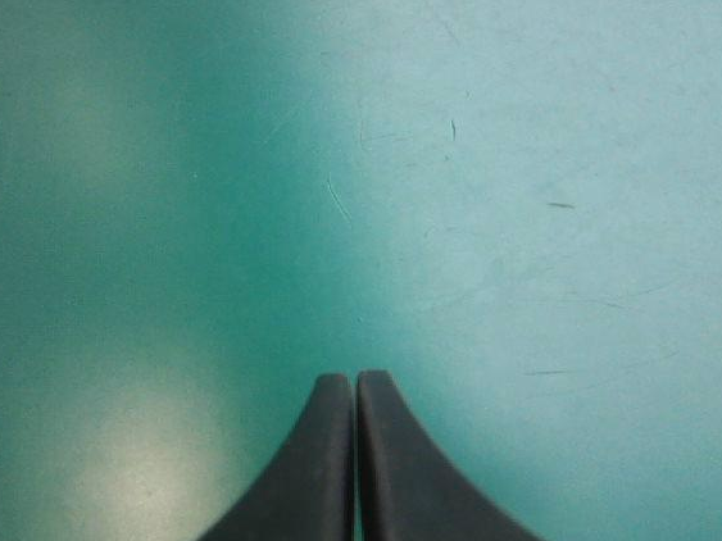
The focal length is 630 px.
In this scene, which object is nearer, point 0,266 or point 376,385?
point 376,385

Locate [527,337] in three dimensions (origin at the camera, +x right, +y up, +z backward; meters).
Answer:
(0.061, -0.025, -0.235)

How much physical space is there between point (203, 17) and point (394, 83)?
0.088 m

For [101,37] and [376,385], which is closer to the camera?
[376,385]

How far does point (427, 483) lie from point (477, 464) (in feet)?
0.516

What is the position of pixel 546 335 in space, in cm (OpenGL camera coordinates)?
(6.8, -2.4, -23.4)

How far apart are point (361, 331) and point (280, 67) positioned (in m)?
0.115

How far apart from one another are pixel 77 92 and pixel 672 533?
0.282m

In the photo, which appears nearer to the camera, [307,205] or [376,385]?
[376,385]

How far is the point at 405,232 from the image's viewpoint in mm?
245

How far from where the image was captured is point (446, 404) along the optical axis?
0.762 ft

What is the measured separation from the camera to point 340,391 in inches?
4.22

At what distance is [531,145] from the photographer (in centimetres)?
24.9

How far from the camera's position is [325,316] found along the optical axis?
24.1 centimetres

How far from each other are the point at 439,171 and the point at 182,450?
5.66 inches

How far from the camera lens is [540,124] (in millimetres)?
250

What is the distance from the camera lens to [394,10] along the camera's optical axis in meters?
0.264

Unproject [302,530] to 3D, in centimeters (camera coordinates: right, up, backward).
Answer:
(-0.6, -2.8, -7.0)

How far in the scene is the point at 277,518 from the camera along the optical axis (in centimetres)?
7.2

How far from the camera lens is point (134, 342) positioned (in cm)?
24.4

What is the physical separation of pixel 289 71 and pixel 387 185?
65mm
